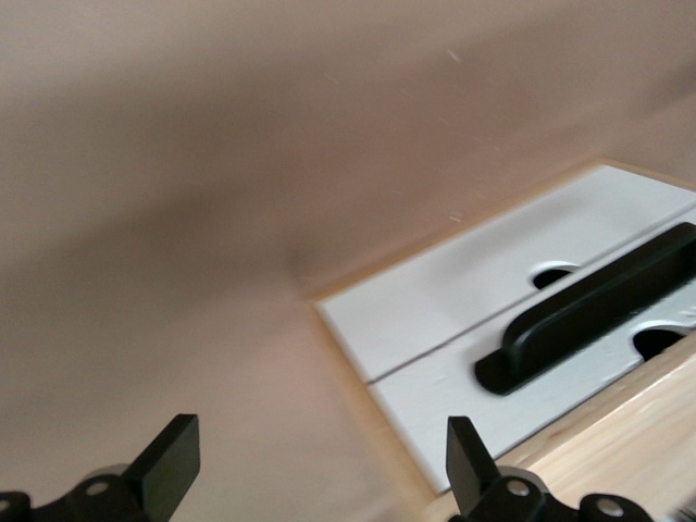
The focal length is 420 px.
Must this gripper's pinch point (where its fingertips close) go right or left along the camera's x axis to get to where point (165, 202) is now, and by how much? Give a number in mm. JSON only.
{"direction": "left", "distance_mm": 115}

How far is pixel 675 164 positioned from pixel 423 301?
16.19 inches

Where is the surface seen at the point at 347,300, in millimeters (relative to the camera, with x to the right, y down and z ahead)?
(-3, 31, 369)

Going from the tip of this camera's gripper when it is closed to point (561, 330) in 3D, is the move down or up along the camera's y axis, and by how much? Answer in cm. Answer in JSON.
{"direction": "up", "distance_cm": 2.1}

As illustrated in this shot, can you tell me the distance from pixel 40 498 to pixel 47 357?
5.65 inches

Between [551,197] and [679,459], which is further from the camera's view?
[551,197]

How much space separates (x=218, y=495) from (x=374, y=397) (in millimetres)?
270

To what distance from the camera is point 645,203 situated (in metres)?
0.372

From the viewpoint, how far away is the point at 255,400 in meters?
0.397

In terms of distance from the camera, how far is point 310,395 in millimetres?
425

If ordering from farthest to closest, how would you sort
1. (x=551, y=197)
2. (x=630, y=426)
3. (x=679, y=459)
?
1. (x=551, y=197)
2. (x=679, y=459)
3. (x=630, y=426)

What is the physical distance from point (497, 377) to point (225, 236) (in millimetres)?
212

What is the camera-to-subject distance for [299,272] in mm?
353

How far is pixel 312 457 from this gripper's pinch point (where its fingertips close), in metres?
0.346

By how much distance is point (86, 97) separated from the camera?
238 millimetres

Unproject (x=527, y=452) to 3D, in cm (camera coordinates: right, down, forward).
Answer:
(9.5, 10.1, 22.6)

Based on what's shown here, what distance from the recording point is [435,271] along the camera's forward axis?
1.207ft

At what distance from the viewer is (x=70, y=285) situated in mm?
280

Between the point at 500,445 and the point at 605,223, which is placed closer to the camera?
the point at 500,445

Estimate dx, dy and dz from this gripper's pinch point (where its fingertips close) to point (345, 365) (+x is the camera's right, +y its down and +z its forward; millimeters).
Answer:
(6, 11, 142)

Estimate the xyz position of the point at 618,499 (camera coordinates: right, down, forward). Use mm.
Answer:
(61, 54, 96)

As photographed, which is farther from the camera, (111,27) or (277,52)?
(277,52)

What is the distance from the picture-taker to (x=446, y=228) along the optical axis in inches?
15.79

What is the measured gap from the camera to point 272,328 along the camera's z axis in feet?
1.207

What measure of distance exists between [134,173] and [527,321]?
0.265 metres

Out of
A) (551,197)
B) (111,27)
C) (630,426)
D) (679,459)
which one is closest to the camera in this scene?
(111,27)

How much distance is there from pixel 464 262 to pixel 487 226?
56mm
